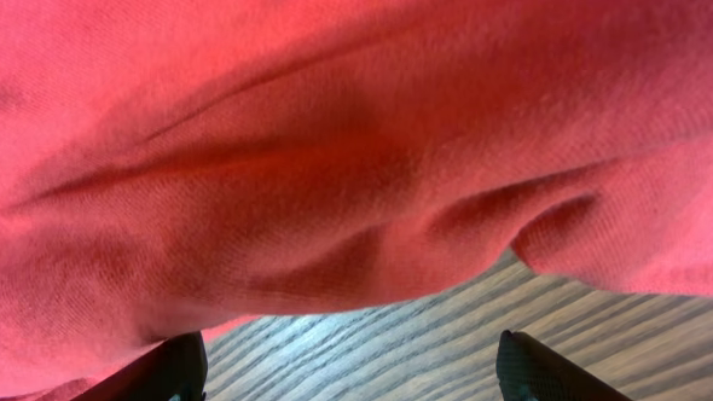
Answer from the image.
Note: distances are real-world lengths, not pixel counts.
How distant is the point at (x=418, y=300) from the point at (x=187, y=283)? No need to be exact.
0.07 m
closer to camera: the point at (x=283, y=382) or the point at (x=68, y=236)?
The point at (x=68, y=236)
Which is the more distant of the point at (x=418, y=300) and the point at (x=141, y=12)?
The point at (x=418, y=300)
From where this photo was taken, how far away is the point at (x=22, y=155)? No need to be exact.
0.10 m
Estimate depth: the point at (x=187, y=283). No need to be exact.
0.10 m
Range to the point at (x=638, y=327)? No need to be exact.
0.13 m
